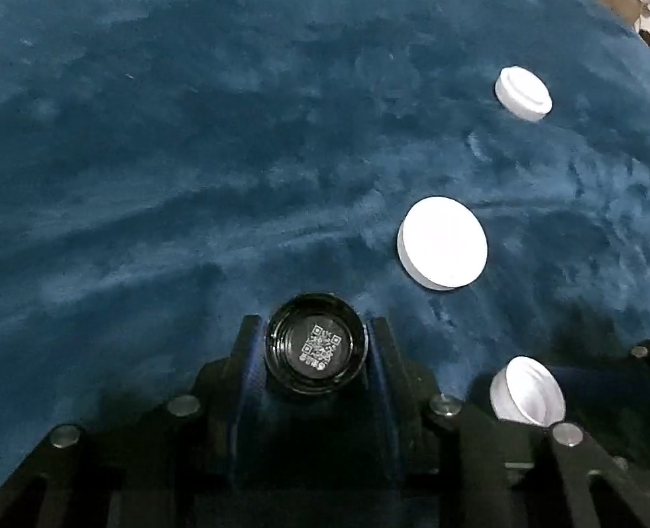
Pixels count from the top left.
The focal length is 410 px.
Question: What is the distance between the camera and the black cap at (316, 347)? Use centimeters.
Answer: Estimated at 11.9 cm.

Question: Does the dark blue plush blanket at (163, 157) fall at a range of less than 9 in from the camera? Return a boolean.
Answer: true

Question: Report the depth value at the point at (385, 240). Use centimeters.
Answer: 16.5 cm.

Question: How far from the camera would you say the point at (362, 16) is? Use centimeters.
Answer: The camera is 25.4 cm from the point at (362, 16).

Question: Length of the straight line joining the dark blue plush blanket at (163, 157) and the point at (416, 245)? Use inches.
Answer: Roughly 4.3 in.

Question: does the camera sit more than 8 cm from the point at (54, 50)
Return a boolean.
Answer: true

